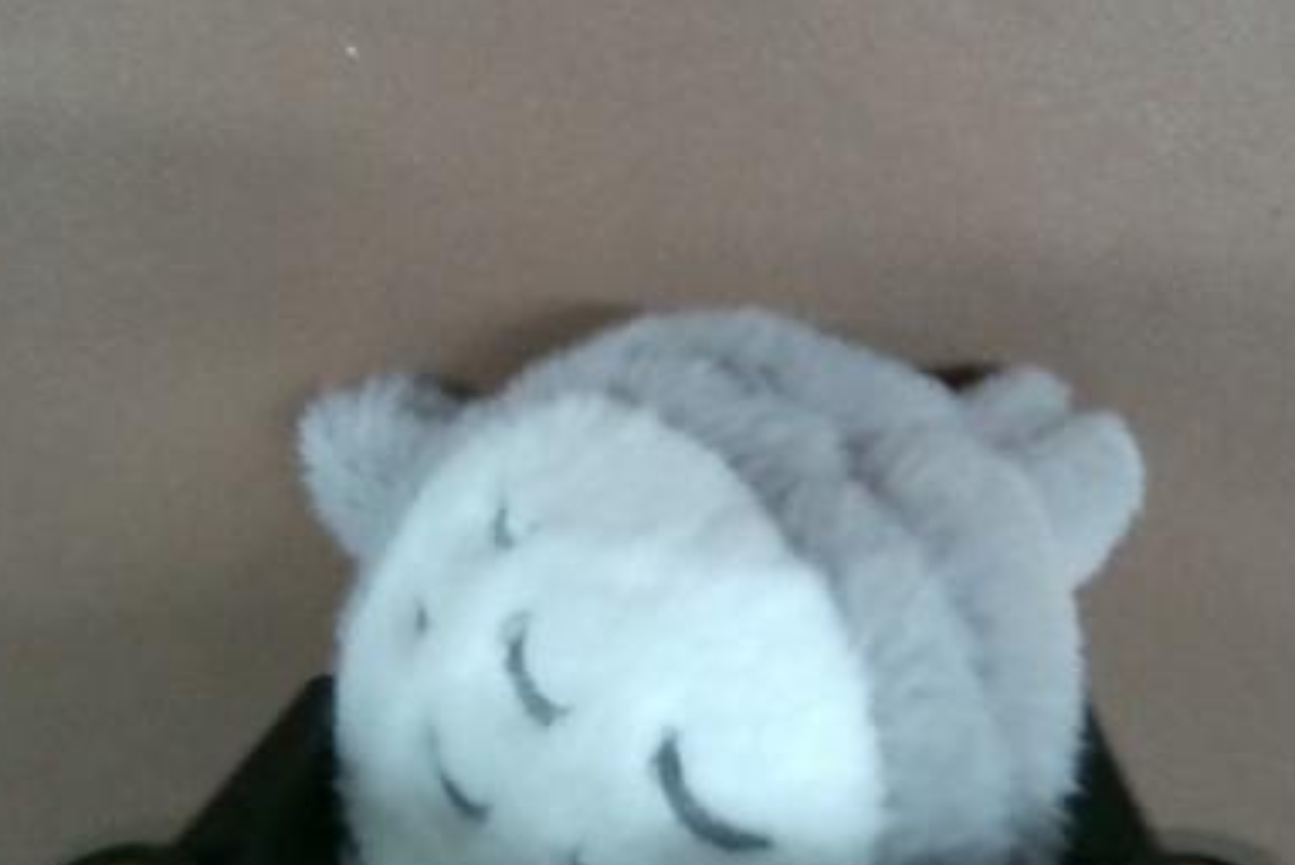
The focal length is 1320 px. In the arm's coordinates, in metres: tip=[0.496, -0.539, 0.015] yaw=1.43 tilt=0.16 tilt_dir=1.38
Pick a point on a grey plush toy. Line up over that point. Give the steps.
Grey plush toy: at (700, 737)
Where the gripper would land: (694, 776)
Error right in the image ≈ -0.004 m
Error up in the image ≈ 0.028 m
Image right, in the arm's axes = (cos(yaw), sin(yaw)) = (cos(1.43), sin(1.43)) = (0.140, 0.990)
Image up, in the arm's axes = (-sin(yaw), cos(yaw)) = (-0.990, 0.140)
Move = error right × image right + error up × image up = -0.004 × (0.140, 0.990) + 0.028 × (-0.990, 0.140) = (-0.028, 0.000) m
Target = tip + move = (0.496, -0.539) + (-0.028, 0.000) = (0.468, -0.539) m
Length of the move = √((-0.028)² + 0.000²) = 0.028 m
Lined up already (within 0.02 m)? 0.028 ≥ 0.02, so no
